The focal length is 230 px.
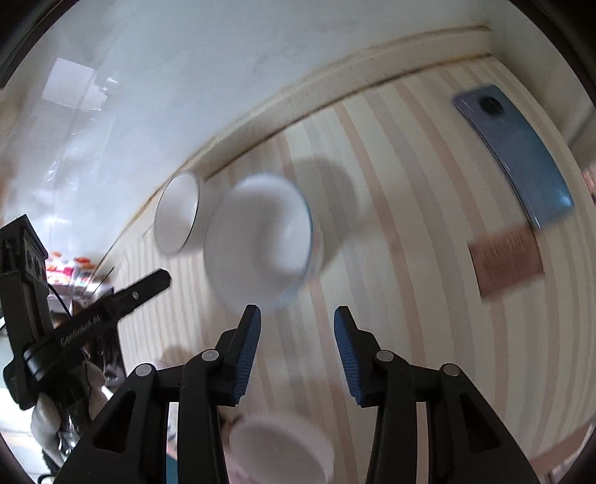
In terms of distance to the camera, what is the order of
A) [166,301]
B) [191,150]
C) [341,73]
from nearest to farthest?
1. [341,73]
2. [191,150]
3. [166,301]

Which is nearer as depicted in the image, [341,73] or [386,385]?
[386,385]

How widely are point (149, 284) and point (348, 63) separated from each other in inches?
10.94

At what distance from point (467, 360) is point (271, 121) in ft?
1.030

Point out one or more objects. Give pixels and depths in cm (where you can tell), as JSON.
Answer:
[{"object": "white dish", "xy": [282, 450], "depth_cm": 18.7}, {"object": "blue-rimmed white bowl", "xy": [260, 239], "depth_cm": 24.1}, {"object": "brown card", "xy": [504, 261]}]

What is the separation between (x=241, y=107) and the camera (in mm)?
218

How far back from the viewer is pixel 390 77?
18.5 cm

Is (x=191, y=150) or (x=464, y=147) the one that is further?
(x=191, y=150)

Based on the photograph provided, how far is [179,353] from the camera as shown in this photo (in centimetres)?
31.2

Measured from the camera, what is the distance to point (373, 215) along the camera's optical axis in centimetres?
19.0

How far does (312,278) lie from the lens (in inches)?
8.38

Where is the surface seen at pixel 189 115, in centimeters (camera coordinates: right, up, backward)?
(-12.2, 15.6, -20.5)

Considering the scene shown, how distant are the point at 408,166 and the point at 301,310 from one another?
0.546 ft

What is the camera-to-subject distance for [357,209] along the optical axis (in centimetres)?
19.8

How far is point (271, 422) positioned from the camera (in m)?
0.190

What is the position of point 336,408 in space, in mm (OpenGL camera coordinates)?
(39, -150, -184)

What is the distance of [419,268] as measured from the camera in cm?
16.6

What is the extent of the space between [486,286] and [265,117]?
279 millimetres
